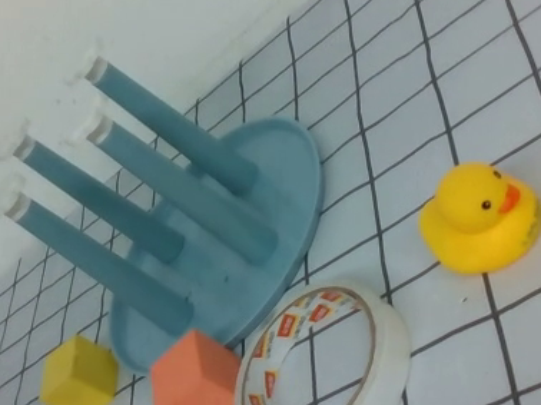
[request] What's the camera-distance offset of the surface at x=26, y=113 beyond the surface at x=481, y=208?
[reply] 27.6 centimetres
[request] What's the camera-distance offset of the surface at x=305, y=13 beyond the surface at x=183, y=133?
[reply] 10.1 centimetres
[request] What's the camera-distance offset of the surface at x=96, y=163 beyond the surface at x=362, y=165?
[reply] 18.2 centimetres
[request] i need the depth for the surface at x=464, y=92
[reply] 42.0 centimetres
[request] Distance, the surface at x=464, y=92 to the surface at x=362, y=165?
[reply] 5.9 centimetres
